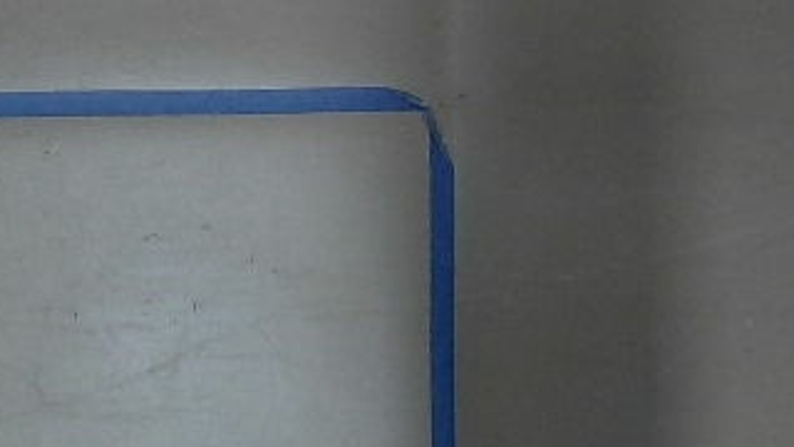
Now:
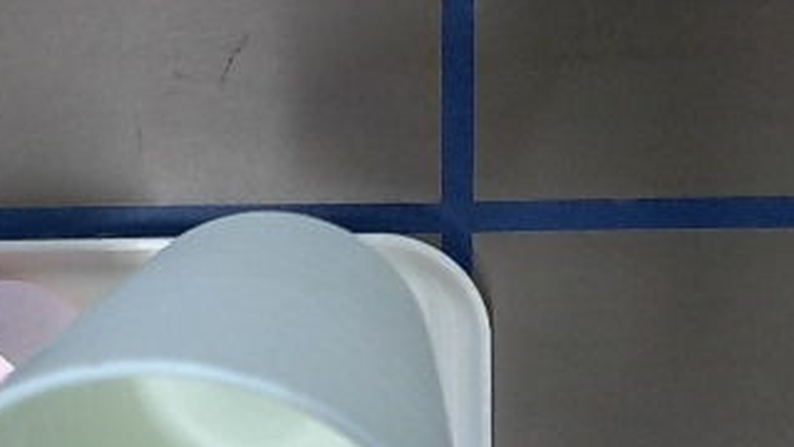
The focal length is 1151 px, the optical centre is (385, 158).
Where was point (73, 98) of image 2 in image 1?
out of view
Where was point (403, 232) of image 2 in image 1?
out of view
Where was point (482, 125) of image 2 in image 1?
out of view
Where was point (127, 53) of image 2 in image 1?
out of view
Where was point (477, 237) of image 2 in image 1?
out of view
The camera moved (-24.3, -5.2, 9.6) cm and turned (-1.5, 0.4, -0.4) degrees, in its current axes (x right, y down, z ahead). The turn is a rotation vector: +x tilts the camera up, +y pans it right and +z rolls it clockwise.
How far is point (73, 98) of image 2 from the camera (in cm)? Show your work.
Same point in image 1: out of view, so can't triangulate
Depth by eye ≈ 35.6 cm
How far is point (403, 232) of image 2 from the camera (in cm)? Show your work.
Same point in image 1: out of view, so can't triangulate
Depth by eye ≈ 36.3 cm
